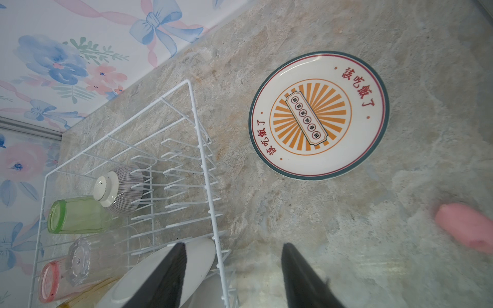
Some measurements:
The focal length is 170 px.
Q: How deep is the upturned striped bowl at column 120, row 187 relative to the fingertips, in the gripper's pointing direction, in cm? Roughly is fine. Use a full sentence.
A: In the pointing direction, the distance still to close between the jaws and the upturned striped bowl at column 120, row 187 is 23 cm.
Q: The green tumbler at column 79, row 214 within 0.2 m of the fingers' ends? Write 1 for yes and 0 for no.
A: 0
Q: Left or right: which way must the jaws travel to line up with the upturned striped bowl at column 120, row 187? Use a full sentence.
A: Horizontally, the upturned striped bowl at column 120, row 187 is offset from the gripper to the left.
